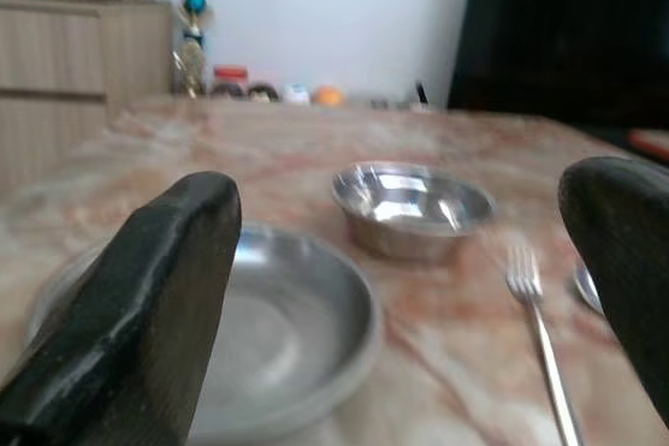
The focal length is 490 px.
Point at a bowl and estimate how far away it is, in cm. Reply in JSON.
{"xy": [410, 206], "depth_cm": 43.9}
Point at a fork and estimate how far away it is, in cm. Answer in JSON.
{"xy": [536, 319], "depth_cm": 31.9}
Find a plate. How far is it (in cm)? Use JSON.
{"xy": [272, 331], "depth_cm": 28.6}
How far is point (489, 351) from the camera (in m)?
0.287
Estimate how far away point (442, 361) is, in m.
0.276
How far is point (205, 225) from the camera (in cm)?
7.7
